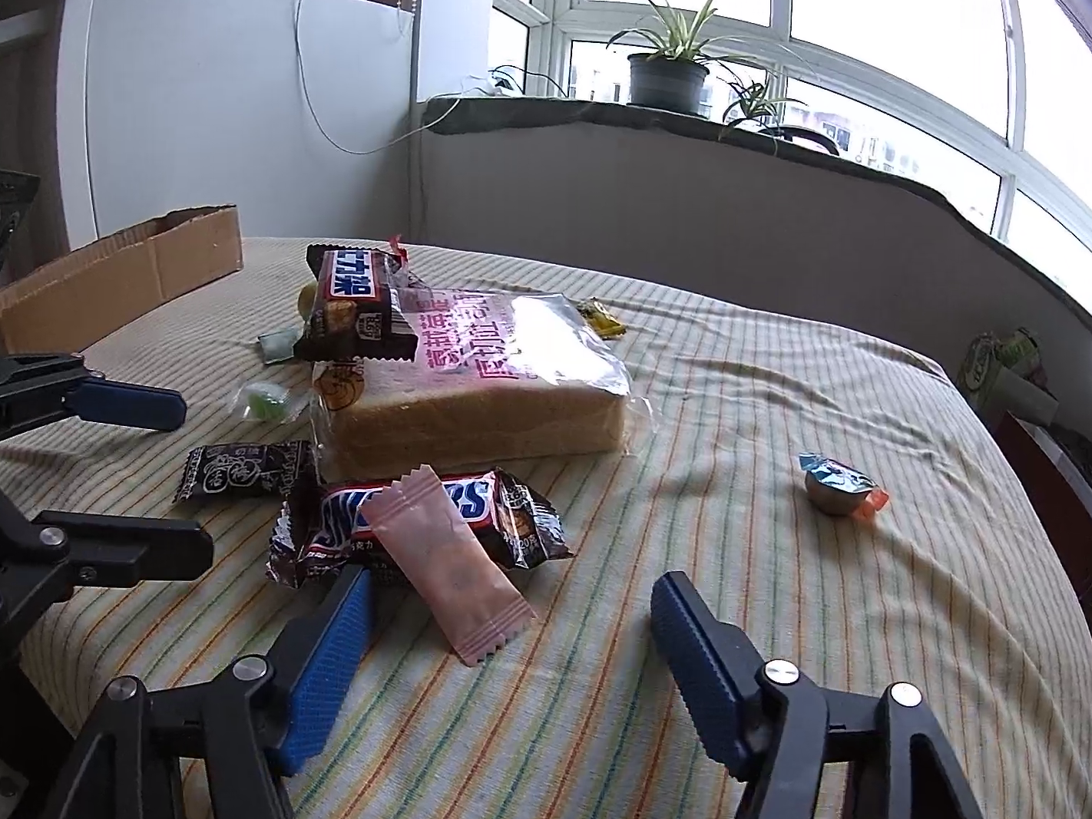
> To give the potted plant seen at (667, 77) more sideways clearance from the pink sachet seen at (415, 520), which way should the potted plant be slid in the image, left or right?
right
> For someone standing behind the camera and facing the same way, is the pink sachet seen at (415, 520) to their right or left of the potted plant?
left
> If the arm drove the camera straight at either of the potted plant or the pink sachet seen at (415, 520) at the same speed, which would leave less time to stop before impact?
the pink sachet
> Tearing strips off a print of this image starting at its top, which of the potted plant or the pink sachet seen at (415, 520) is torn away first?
the potted plant
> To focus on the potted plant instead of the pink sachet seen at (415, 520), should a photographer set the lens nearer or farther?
farther
